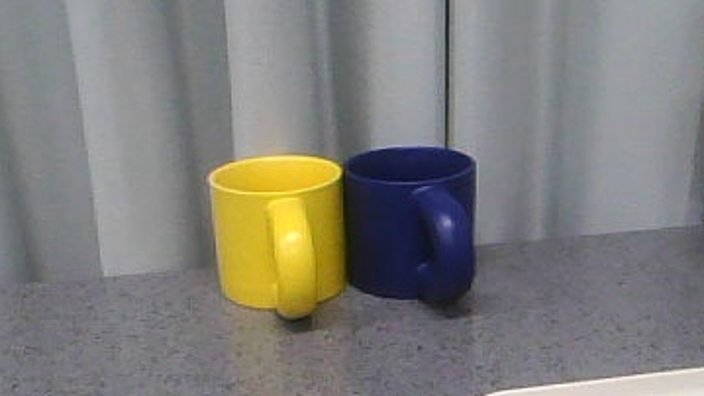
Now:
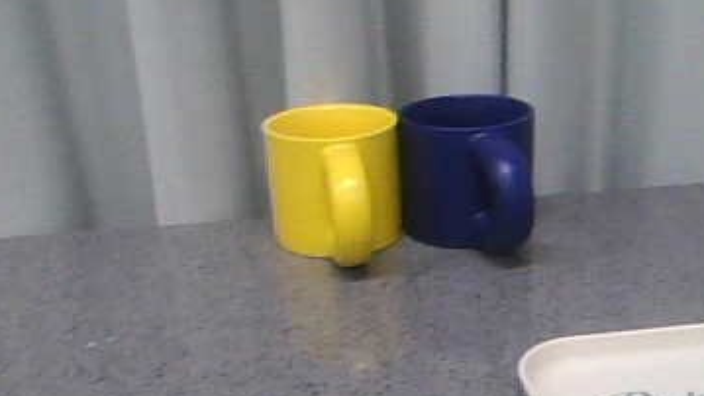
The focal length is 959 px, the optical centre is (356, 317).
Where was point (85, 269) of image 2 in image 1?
[27, 323]
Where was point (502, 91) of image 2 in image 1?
[445, 143]
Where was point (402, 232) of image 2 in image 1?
[347, 282]
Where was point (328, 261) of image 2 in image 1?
[273, 313]
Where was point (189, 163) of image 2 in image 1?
[133, 214]
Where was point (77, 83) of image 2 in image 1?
[19, 135]
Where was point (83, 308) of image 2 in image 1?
[24, 365]
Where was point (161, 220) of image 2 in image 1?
[106, 271]
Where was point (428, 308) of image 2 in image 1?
[370, 361]
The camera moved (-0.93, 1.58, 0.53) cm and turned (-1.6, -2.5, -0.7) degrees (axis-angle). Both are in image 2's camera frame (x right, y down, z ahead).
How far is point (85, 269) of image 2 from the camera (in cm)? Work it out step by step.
Match in image 1: (27, 323)
Lens distortion: small
With the camera's turn undone = (27, 323) rotated by (1.6, 2.5, 0.7) degrees = (73, 293)
Shift in y = 293 - 269 = 24 px
Pixels from centre = 293 - 317 = -24 px
Depth = (focal length * move down - pixels from centre * move ahead) / shift = (959 * 1.58 - (-24) * 0.53) / 24 = (1515.22 - (-12.72)) / 24 = 1527.94 / 24 = 63.7 cm
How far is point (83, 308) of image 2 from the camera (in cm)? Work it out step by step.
Match in image 1: (24, 365)
Lens distortion: small
With the camera's turn undone = (24, 365) rotated by (1.6, 2.5, 0.7) degrees = (70, 334)
Shift in y = 334 - 308 = 26 px
Pixels from centre = 334 - 317 = 17 px
Depth = (focal length * move down - pixels from centre * move ahead) / shift = (959 * 1.58 - 17 * 0.53) / 26 = (1515.22 - 9.01) / 26 = 1506.21 / 26 = 57.9 cm
